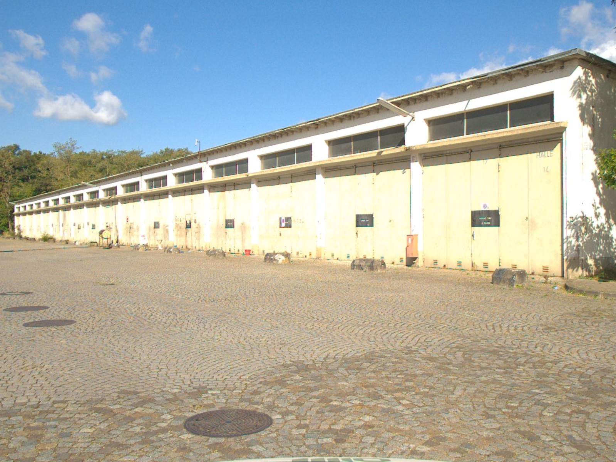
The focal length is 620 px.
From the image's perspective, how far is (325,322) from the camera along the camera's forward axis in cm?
1034

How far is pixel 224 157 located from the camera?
34.4 metres

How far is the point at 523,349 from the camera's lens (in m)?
8.01

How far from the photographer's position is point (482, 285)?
15.4m

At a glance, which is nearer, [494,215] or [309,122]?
[494,215]

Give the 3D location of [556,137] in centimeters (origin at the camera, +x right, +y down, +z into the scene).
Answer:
(677, -244, 1695)

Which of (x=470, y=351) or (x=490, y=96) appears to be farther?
(x=490, y=96)

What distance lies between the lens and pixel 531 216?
57.6 feet

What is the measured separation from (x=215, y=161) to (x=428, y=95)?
17.3 meters

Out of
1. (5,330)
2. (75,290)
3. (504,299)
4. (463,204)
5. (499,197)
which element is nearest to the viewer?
(5,330)

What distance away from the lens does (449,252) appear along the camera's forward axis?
20.2 meters

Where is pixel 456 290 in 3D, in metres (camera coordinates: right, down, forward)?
(3.49, 1.33, 14.59)

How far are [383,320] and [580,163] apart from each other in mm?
8728

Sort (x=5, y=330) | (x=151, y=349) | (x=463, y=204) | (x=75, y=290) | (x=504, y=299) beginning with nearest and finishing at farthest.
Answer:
(x=151, y=349), (x=5, y=330), (x=504, y=299), (x=75, y=290), (x=463, y=204)

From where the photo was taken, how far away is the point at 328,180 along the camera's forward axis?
26039 mm

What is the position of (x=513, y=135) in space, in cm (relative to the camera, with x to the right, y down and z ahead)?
(590, -263, 1786)

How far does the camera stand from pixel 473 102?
751 inches

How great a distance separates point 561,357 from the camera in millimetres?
7429

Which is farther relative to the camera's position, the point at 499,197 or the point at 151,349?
the point at 499,197

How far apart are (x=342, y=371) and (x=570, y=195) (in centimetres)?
1182

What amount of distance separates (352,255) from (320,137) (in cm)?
508

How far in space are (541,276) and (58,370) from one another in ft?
44.4

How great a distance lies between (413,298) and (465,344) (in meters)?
5.13
